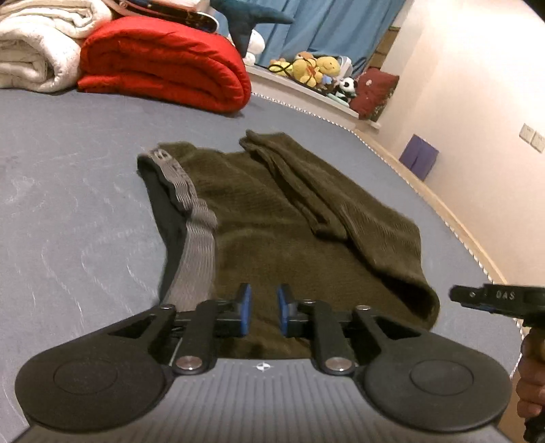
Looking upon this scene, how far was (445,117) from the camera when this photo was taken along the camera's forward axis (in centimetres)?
120.4

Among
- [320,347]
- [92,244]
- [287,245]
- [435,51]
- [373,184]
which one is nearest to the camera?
[320,347]

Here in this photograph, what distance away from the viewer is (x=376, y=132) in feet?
5.029

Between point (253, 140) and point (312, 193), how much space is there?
22.8 cm

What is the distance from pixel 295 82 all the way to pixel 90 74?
1.171m

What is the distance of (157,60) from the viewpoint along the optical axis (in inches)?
22.97

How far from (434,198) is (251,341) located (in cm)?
110.2

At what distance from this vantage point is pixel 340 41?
63.83 inches

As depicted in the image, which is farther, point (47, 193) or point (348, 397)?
point (47, 193)

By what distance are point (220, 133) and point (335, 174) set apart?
1.043 ft

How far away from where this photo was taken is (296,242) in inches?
14.76

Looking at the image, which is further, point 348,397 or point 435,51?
point 435,51

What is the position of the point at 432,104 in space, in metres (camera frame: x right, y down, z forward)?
(1.141, -0.835, 1.275)

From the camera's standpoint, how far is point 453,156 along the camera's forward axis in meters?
1.167

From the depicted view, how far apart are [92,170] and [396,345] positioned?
1.407 feet

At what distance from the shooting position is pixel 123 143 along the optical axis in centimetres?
42.5

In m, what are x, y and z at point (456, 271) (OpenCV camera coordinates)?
(0.550, 0.121, 0.562)

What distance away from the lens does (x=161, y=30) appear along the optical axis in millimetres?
520

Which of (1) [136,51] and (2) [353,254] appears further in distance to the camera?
(1) [136,51]

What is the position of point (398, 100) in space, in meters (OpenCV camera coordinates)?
(0.902, -0.859, 1.365)

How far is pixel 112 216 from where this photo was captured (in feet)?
0.931

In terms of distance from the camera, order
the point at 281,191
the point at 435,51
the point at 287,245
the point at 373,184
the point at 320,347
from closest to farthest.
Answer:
the point at 320,347, the point at 287,245, the point at 281,191, the point at 373,184, the point at 435,51

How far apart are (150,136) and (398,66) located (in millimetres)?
1663
